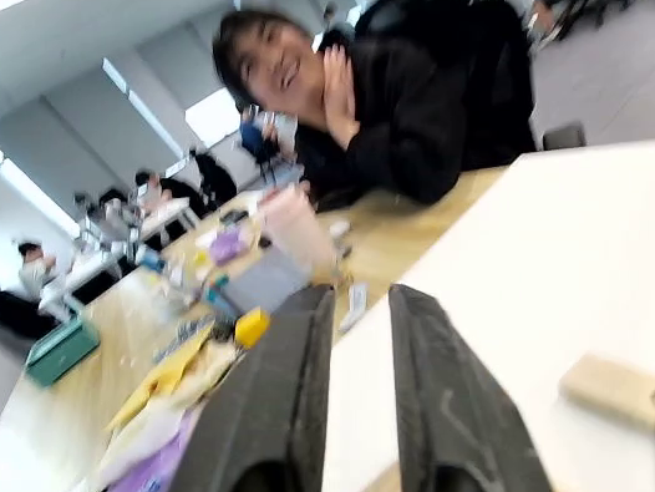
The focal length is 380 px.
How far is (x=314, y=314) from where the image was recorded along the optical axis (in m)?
0.078

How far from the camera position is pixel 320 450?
6.0cm

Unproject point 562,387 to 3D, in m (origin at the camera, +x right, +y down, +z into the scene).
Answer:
(0.177, 0.107, 0.271)

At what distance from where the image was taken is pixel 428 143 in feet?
1.950

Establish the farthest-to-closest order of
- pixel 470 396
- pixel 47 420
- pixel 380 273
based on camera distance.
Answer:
pixel 47 420
pixel 380 273
pixel 470 396

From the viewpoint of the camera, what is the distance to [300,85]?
719 mm

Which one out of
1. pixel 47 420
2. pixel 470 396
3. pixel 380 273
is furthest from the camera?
pixel 47 420

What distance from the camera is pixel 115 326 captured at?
1001 millimetres

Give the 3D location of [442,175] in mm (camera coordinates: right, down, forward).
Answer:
(189, -116, 609)

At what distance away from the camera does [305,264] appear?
571 millimetres

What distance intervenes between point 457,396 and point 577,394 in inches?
10.53

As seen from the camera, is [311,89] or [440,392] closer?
[440,392]

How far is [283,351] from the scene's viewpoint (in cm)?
6.7

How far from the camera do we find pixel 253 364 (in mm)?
66

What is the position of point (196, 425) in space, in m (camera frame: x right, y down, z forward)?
(-0.020, 0.027, 0.058)

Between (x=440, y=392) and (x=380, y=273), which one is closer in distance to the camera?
(x=440, y=392)

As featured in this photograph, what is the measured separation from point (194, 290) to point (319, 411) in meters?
0.859

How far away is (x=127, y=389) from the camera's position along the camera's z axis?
26.52 inches

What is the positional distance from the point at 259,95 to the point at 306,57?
0.368 ft

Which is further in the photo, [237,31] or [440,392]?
[237,31]

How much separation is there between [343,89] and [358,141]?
0.402ft

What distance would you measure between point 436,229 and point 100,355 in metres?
0.812

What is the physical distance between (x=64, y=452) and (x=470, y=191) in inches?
30.54
